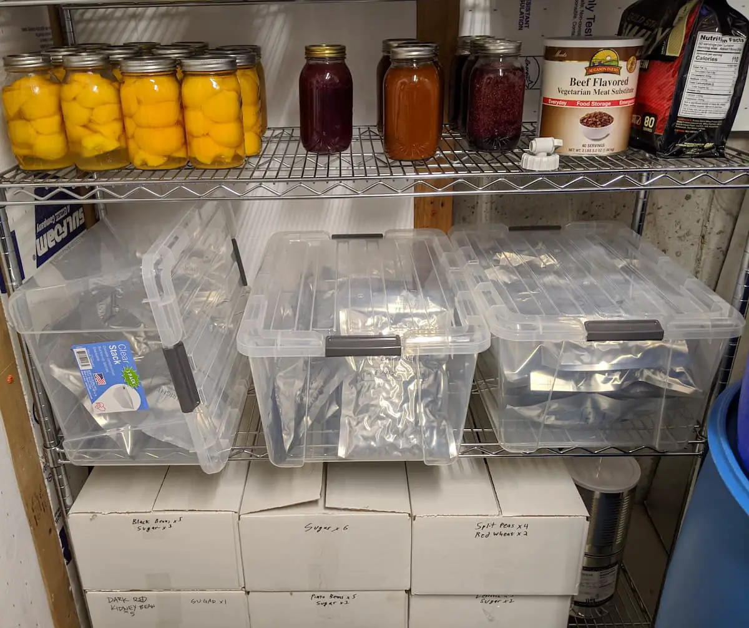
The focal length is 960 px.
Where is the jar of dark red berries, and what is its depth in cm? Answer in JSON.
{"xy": [495, 96], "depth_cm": 151.9}
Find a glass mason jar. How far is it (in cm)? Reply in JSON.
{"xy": [93, 112], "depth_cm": 144.2}
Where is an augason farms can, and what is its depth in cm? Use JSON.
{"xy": [589, 92], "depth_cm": 147.0}
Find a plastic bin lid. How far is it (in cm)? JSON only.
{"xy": [360, 299], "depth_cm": 160.3}
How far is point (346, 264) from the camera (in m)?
1.722
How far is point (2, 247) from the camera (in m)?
1.484
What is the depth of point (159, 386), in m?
1.508
